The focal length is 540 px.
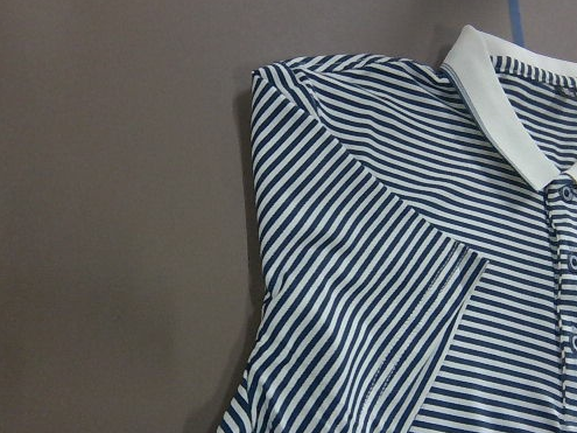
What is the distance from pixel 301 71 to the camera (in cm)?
31.4

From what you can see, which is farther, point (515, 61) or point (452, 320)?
point (515, 61)

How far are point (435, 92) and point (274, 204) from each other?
0.479ft

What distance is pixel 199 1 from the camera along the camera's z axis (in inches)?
12.69

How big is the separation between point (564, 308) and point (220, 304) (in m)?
0.211

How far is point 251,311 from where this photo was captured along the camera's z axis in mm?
270

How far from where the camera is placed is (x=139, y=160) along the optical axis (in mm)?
276

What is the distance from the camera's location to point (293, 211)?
0.951 feet

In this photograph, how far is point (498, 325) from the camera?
31.4cm

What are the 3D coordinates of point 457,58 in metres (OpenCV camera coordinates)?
(0.110, -0.102, 0.359)

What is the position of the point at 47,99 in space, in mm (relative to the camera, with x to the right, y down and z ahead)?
(-120, -58, 270)

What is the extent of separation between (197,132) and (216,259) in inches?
2.80

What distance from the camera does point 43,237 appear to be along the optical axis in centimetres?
24.7

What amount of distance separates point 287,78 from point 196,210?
0.306 ft

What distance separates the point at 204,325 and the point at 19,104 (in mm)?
141

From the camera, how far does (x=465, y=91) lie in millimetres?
354

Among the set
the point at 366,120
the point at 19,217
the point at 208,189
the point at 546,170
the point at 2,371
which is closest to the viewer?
the point at 2,371

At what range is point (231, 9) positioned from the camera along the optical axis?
32.9 centimetres

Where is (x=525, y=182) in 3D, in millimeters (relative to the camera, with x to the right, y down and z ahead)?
(155, -22, 360)

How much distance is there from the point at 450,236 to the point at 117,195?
19.1cm

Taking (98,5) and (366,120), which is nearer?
(98,5)

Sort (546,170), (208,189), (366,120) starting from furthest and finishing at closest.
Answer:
(546,170) → (366,120) → (208,189)

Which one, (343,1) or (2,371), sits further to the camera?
(343,1)
